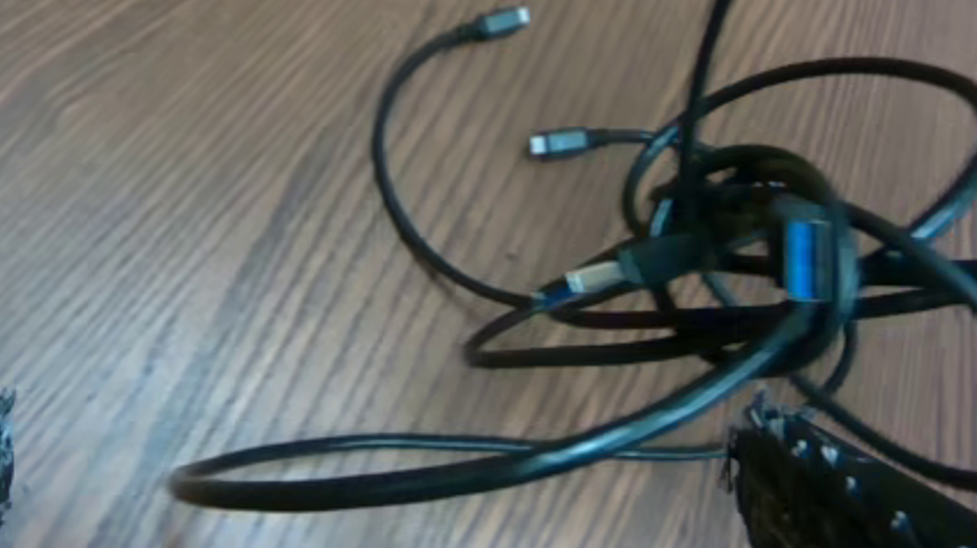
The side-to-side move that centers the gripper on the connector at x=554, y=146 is 7 centimeters right.
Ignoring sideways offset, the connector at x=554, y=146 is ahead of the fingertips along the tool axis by 23 centimeters.
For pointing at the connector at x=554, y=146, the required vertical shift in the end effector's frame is down.
